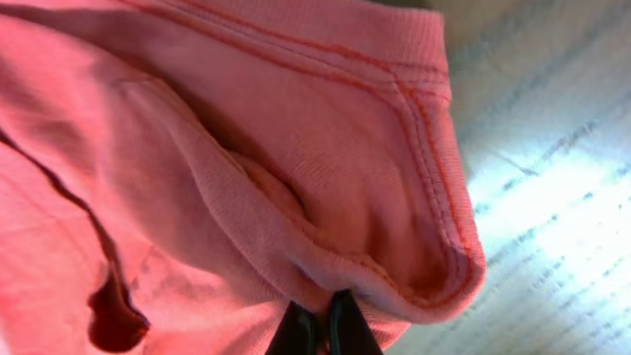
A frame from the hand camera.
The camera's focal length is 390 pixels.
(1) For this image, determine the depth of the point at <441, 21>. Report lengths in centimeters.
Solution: 9.1 cm
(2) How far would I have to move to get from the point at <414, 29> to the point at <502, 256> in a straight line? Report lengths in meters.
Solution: 0.071 m
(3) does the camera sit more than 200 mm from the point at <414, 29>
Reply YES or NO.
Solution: NO
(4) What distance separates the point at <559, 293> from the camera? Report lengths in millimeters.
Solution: 115 mm
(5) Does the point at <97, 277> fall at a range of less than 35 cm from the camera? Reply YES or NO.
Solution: YES
